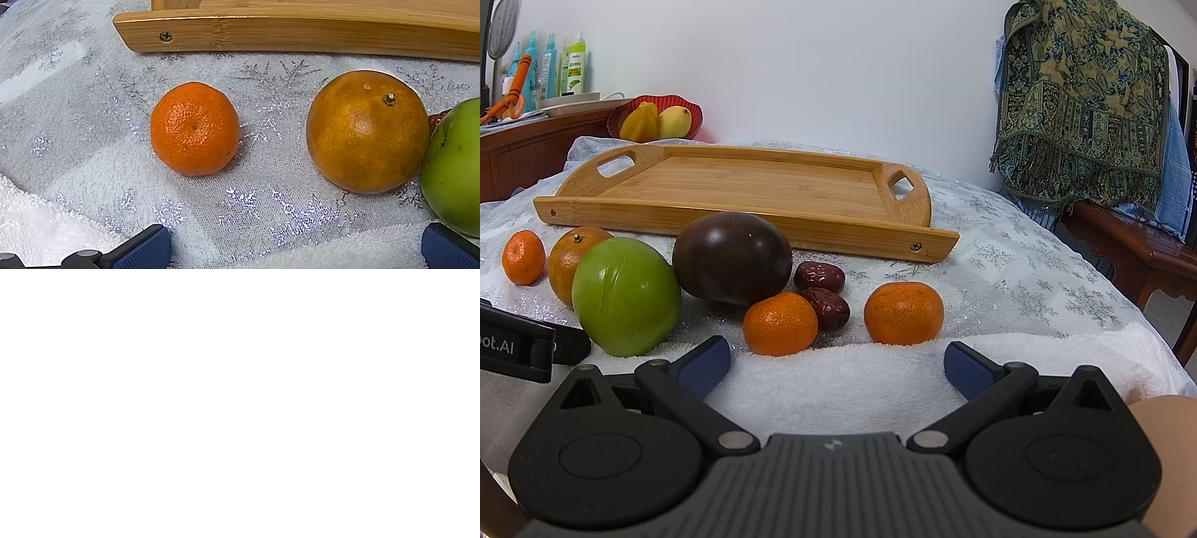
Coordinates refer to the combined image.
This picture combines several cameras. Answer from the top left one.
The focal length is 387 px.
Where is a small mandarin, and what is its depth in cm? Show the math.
Location: (194, 128)
Endpoints: (195, 81), (195, 176)
Span in the image = 176 − 81 = 95 px
Real span ≈ 4.2 cm
Distance = focal length × real span / span in the image = 387 × 4.2 / 95 = 17.1 cm
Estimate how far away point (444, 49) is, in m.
0.226
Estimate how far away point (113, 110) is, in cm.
19.5
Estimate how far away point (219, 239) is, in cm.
15.1
